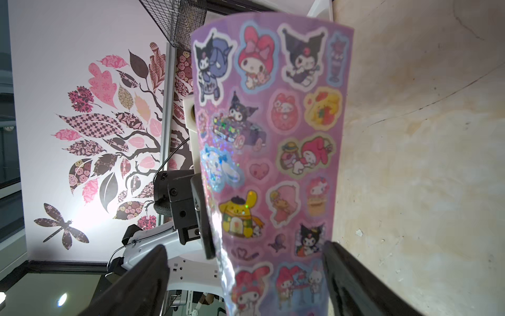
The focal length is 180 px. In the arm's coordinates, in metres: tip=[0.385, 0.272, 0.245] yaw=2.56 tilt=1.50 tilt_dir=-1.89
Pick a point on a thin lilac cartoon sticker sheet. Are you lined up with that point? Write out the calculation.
Thin lilac cartoon sticker sheet: pixel (271, 68)
Where the gripper would land, going straight down: (247, 252)
Error right in the image ≈ 0.078 m
Error up in the image ≈ 0.033 m
Image right, in the arm's axes = (cos(yaw), sin(yaw)) = (cos(2.56), sin(2.56)) = (-0.836, 0.549)
Image up, in the arm's axes = (-sin(yaw), cos(yaw)) = (-0.549, -0.836)
Move = error right × image right + error up × image up = 0.078 × (-0.836, 0.549) + 0.033 × (-0.549, -0.836) = (-0.083, 0.015) m
Target = tip + move = (0.385, 0.272) + (-0.083, 0.015) = (0.302, 0.287) m
Distance to move = √((-0.083)² + 0.015²) = 0.084 m
Lined up (within 0.02 m)? 0.084 ≥ 0.02, so no
